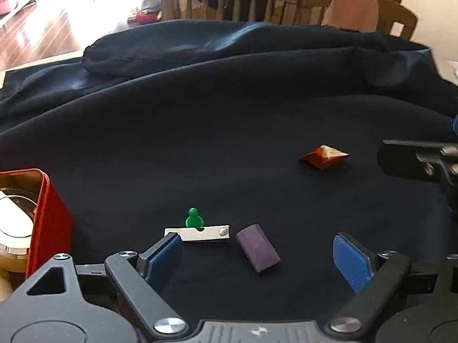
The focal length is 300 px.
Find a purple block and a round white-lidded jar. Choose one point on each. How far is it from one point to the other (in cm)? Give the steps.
Purple block: pixel (258, 247), depth ≈ 23.5 cm
Round white-lidded jar: pixel (8, 225), depth ≈ 16.8 cm
Gap in the image plane ≈ 19.3 cm
Depth gap = 23.5 - 16.8 = 6.7 cm
Total distance = sqrt(gap in the image plane^2 + depth gap^2) = sqrt(19.3^2 + 6.7^2) = 20.4 cm
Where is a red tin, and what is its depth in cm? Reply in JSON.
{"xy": [50, 211], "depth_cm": 19.2}
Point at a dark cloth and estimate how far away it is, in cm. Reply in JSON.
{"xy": [222, 123], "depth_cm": 33.6}
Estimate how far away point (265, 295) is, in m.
0.221
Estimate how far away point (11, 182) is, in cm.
19.4
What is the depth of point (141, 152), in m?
0.299
